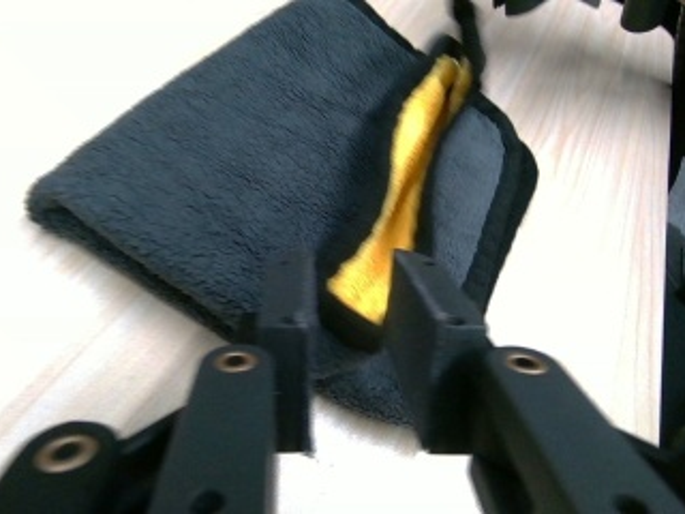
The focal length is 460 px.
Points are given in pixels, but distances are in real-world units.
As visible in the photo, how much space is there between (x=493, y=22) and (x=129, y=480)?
376mm

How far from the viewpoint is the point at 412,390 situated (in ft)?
0.276

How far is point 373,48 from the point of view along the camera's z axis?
248 millimetres

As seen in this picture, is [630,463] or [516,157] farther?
[516,157]

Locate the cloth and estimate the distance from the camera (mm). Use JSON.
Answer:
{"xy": [232, 161], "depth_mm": 182}

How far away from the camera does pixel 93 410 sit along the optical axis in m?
0.128

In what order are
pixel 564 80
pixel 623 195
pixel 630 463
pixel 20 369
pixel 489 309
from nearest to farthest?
pixel 630 463
pixel 20 369
pixel 489 309
pixel 623 195
pixel 564 80

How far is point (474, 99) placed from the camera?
255 mm

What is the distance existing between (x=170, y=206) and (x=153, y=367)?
0.056m

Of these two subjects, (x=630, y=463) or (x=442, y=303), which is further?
(x=442, y=303)

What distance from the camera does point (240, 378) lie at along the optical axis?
6.3 centimetres

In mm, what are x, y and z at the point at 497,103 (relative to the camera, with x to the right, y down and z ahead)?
(92, -92, 284)

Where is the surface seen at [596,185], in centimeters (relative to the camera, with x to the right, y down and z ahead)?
(14.0, -4.0, 26.7)

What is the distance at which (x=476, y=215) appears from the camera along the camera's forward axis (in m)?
0.213

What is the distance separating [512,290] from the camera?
0.204 metres

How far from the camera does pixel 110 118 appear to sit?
0.188m

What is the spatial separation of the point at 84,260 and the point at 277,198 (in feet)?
0.238

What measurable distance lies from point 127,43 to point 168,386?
0.560 feet
